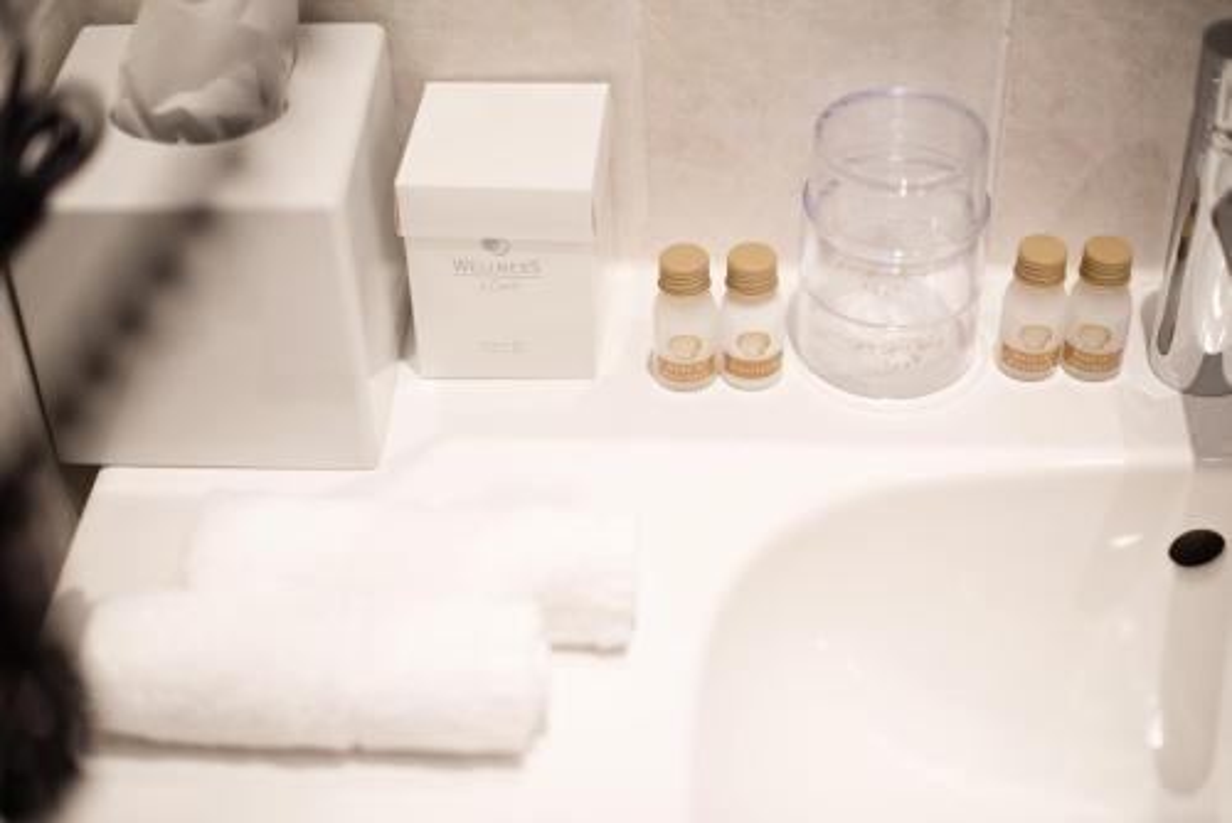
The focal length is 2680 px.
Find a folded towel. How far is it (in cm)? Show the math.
Position in the image: (316, 671)
Opposite edges: (80, 656), (543, 681)
Apparent size = sqrt((543 - 80)^2 + (681 - 656)^2) = 464 px
Real size: about 18.5 cm
Distance from the camera = focal length * real size / apparent size = 2680 * 18.5 / 464 = 106.9 cm
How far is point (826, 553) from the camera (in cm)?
120.1
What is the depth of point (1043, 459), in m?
1.200
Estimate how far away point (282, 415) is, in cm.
119.1
